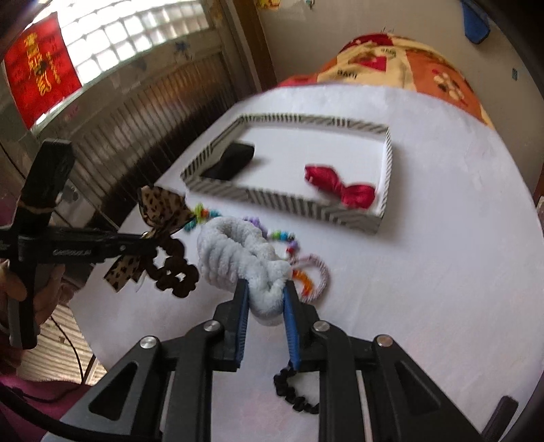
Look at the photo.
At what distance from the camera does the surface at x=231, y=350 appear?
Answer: 6.9 cm
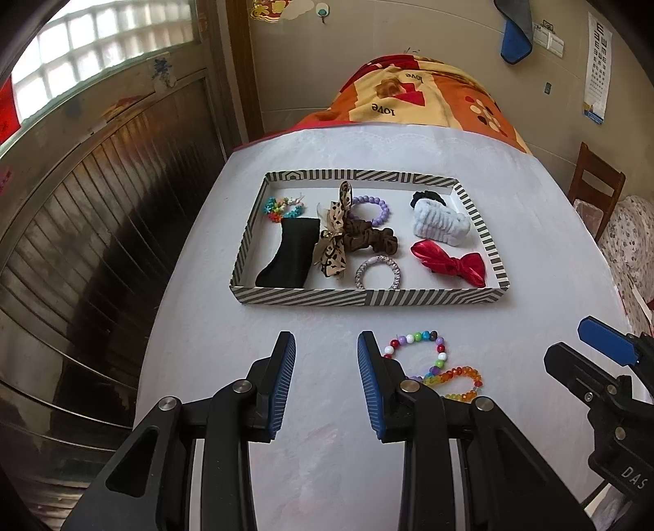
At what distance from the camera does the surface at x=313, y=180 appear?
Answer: 39.4 cm
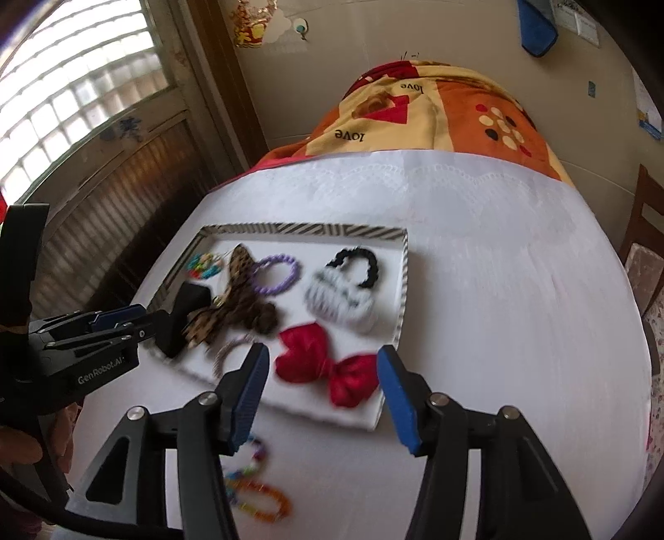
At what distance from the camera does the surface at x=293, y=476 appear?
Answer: 17.9 cm
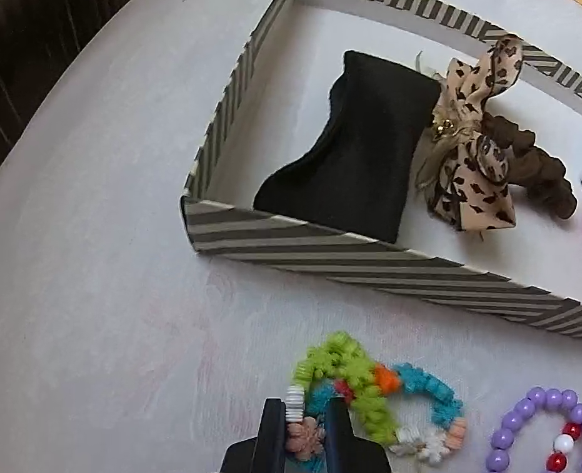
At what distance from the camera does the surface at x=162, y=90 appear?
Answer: 18.7 cm
